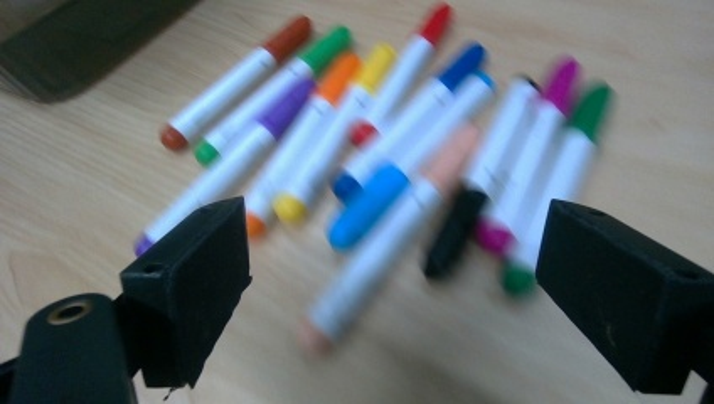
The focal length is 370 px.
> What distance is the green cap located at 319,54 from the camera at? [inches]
Approximately 9.3 in
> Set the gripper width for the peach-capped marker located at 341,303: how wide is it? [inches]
Approximately 0.6 in
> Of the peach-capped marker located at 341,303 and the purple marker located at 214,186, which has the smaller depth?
The peach-capped marker
